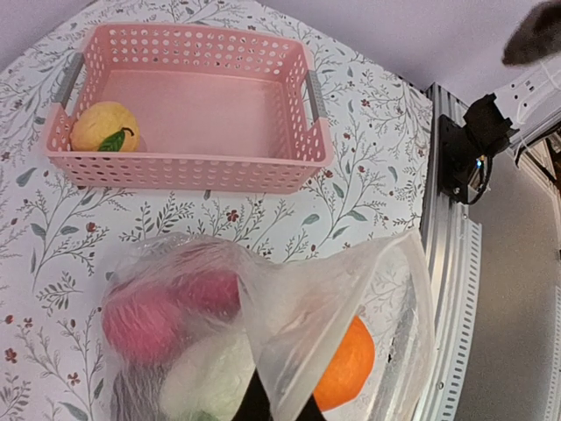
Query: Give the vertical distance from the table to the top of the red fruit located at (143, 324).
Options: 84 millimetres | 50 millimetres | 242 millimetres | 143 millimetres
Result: 84 millimetres
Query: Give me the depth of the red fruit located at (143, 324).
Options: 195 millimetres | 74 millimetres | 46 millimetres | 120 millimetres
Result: 195 millimetres
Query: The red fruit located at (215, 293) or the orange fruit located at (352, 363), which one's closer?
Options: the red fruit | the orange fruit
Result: the orange fruit
